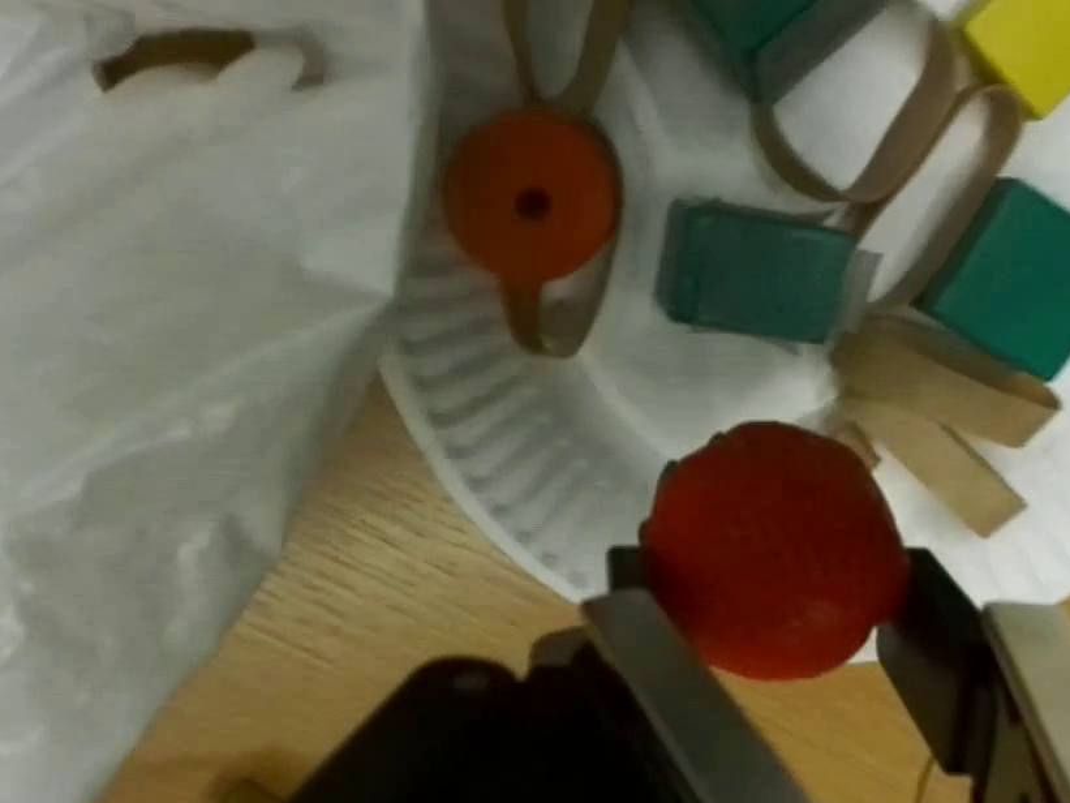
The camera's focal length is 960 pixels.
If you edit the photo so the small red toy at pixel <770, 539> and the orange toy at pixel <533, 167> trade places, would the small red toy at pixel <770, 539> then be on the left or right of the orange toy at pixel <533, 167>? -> Left
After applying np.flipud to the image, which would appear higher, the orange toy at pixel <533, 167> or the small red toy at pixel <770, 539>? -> The small red toy
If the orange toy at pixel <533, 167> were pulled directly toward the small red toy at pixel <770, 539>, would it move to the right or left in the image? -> Right
